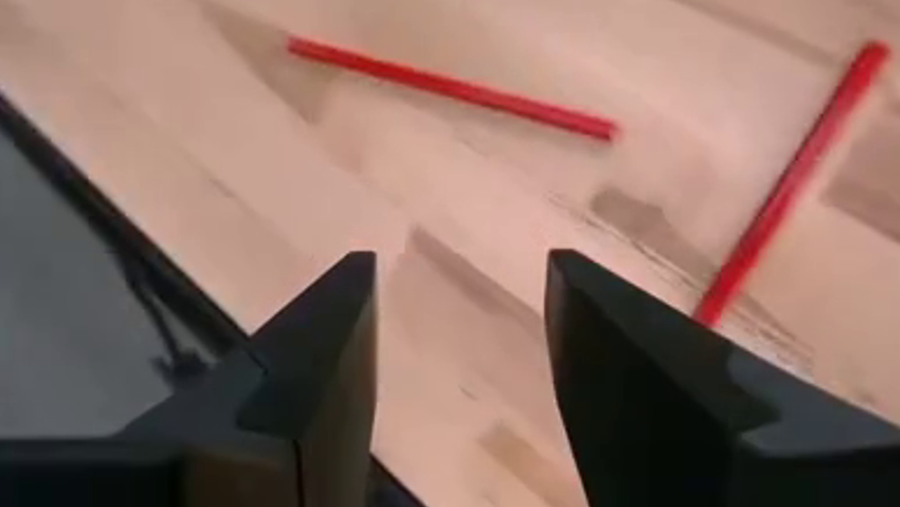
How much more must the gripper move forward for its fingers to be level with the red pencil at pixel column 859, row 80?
139 mm.
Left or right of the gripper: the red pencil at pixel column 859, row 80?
Right.
